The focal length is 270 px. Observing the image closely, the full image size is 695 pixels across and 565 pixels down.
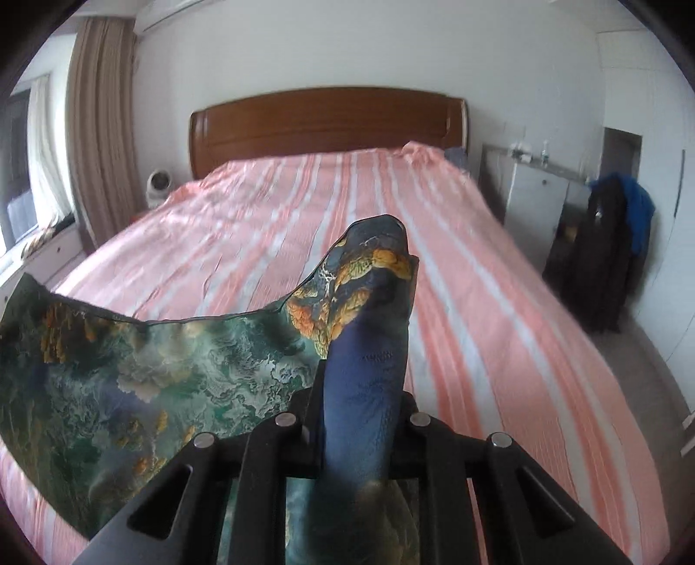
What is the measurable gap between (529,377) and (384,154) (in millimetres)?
1404

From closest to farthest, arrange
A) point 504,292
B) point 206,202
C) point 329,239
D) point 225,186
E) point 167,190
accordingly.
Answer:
point 504,292 → point 329,239 → point 206,202 → point 225,186 → point 167,190

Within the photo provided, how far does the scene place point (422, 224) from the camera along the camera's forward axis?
0.819m

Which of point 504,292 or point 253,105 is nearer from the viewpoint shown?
point 504,292

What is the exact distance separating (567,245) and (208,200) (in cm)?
206.4

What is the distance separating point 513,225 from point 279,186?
1302 millimetres

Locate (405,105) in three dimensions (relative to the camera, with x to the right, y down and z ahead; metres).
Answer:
(0.336, -1.187, 1.310)

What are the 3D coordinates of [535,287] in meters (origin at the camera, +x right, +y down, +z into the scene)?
(0.419, -0.024, 0.503)

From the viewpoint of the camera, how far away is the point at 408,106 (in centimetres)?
131.2

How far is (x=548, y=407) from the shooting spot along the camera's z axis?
0.261m

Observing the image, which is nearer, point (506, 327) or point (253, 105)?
point (506, 327)

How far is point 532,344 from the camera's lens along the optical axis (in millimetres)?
352

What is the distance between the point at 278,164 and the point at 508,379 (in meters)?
1.449

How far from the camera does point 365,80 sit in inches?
52.54

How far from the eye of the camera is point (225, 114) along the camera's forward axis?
1.397 m

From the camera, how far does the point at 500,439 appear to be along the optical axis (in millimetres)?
64

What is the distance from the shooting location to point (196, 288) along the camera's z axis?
1.682ft

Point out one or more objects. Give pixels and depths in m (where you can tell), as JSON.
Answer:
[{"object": "rack", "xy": [617, 244]}, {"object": "brown wooden headboard", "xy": [326, 126], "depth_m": 1.387}, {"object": "cloth", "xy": [174, 370]}]
